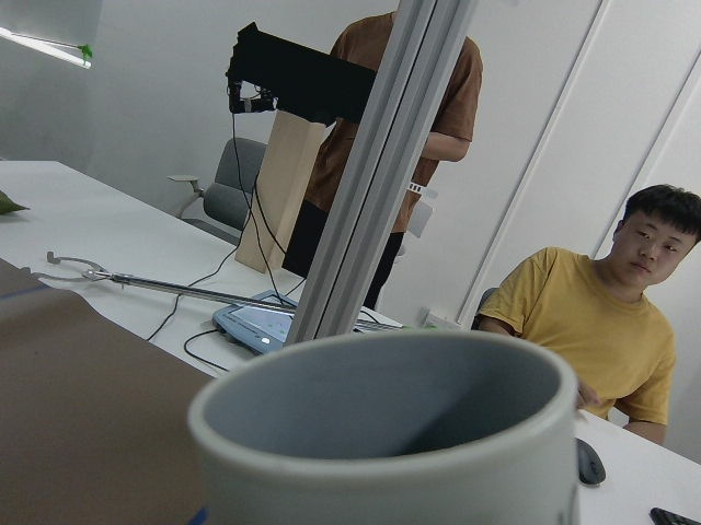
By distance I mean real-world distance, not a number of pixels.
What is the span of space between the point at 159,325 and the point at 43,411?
0.407 metres

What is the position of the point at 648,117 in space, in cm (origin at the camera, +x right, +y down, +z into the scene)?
(121.7, -58.8, 206.8)

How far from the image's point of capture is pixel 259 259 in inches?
50.30

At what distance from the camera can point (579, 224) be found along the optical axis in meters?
2.230

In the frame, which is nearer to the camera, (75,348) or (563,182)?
(75,348)

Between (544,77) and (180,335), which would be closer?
(180,335)

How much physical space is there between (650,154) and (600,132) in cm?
21.4

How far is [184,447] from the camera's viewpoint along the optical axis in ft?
1.690

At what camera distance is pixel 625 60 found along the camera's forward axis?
2052mm

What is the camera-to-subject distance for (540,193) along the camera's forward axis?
225.3 centimetres

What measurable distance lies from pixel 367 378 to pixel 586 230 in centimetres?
232.2

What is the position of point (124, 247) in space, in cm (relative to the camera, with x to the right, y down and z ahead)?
(-51.4, -3.0, 114.6)

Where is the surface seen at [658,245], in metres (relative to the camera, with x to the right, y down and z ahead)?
(0.756, -0.038, 1.246)

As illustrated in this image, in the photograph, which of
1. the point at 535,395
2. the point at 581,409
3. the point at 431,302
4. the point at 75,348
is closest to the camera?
the point at 535,395

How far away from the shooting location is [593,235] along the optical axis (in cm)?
222.3

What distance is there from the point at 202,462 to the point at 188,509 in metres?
0.404

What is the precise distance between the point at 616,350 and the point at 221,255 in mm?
1056

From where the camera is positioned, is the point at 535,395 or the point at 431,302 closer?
the point at 535,395

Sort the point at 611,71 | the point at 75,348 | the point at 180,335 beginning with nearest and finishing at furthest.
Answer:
the point at 75,348 < the point at 180,335 < the point at 611,71

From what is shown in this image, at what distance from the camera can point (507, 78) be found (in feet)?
7.183

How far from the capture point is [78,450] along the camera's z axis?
1.534 ft

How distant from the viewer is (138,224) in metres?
1.300

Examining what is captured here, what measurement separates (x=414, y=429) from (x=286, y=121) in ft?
3.683
